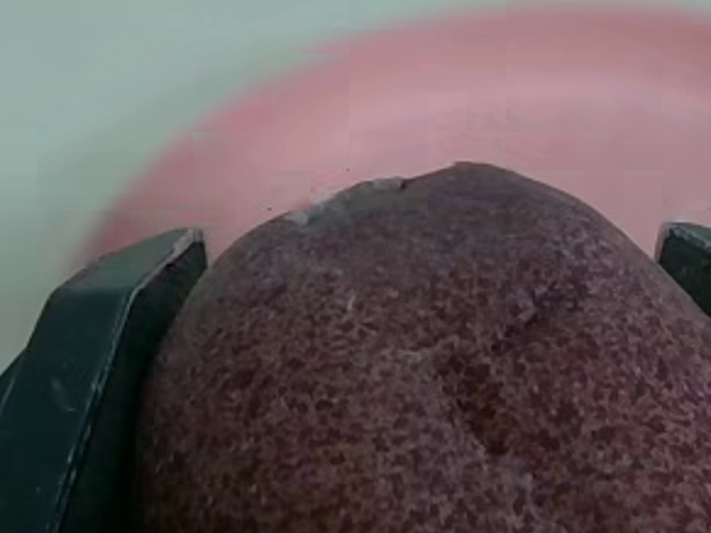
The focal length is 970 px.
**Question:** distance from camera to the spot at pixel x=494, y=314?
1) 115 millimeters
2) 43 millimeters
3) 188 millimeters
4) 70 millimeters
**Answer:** 4) 70 millimeters

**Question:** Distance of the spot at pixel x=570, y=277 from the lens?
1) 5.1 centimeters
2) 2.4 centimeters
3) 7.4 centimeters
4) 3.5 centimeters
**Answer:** 3) 7.4 centimeters

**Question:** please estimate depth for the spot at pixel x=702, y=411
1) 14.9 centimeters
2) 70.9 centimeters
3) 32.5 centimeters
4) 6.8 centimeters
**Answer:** 4) 6.8 centimeters

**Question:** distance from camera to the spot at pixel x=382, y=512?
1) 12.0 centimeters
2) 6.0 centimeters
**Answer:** 2) 6.0 centimeters

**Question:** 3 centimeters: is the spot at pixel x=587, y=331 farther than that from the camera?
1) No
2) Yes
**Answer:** 2) Yes

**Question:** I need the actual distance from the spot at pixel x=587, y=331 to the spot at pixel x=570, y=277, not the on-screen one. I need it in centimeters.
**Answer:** 0.5 centimeters

